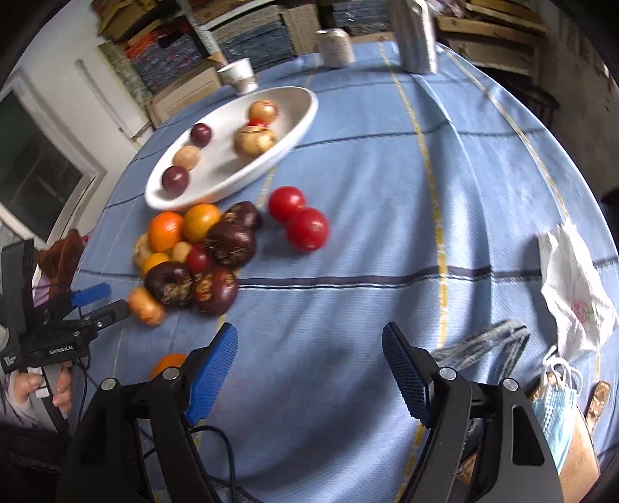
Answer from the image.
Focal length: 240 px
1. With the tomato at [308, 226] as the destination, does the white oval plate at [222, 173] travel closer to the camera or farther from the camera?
closer
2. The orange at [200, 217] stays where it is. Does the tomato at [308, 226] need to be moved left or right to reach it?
left
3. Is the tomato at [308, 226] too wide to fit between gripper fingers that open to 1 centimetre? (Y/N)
Y.
